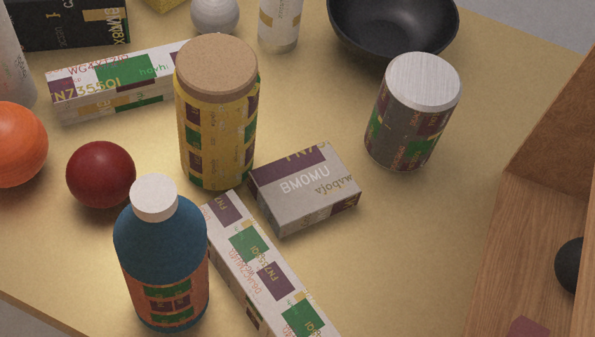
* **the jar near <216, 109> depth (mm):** 500
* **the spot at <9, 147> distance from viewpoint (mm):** 539
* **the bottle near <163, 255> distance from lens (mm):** 417
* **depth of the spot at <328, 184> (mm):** 598
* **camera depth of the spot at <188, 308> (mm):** 497
